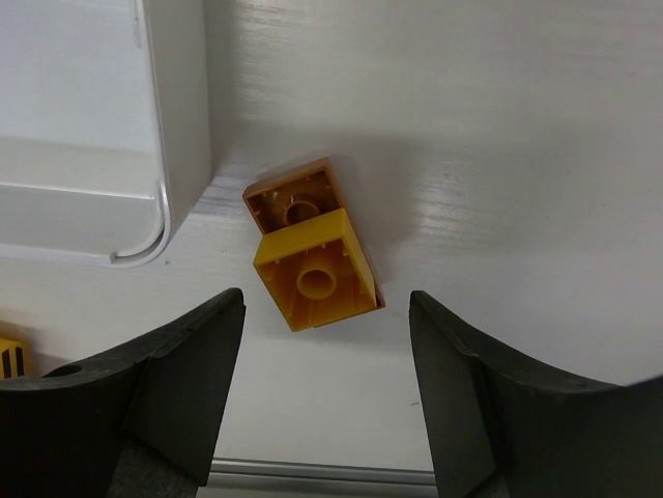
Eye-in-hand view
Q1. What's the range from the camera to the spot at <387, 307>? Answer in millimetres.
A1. around 178 millimetres

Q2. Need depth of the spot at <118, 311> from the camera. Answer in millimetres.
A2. around 180 millimetres

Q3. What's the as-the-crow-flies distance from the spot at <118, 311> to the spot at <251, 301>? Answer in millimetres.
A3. around 61 millimetres

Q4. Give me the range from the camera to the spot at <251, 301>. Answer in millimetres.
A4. around 176 millimetres

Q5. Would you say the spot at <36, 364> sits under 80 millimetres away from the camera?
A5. nope

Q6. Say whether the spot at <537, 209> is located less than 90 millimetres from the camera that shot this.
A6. nope

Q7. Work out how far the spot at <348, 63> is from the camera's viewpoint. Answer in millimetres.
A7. around 128 millimetres

